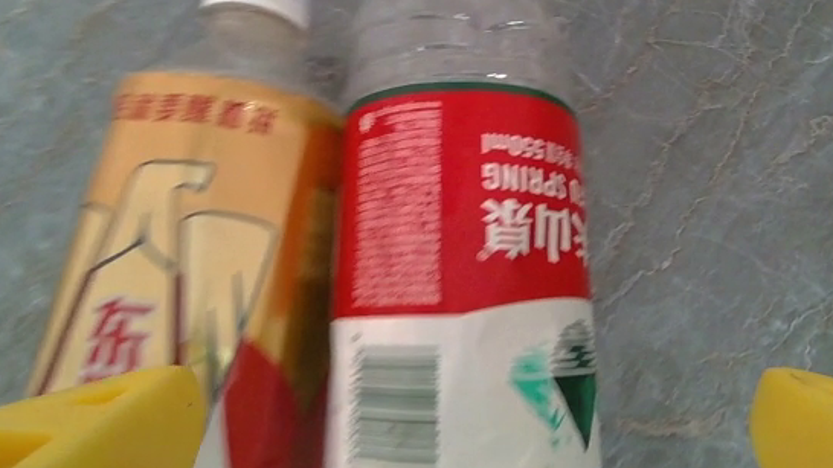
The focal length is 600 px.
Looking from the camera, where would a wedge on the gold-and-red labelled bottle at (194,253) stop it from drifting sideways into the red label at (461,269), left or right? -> right
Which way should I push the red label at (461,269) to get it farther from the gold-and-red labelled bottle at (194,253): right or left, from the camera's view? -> right
